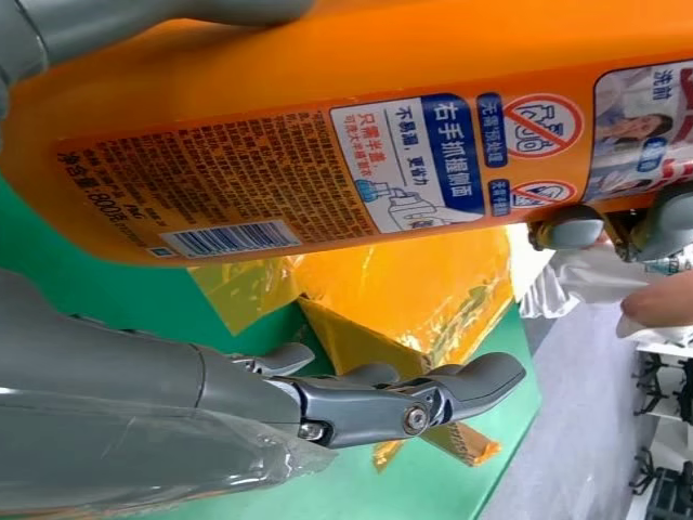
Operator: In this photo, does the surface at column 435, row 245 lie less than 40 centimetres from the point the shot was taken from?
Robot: nope
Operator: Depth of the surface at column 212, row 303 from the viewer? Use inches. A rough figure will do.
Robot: 12 inches
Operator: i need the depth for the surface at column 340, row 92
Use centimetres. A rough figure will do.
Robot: 10 centimetres
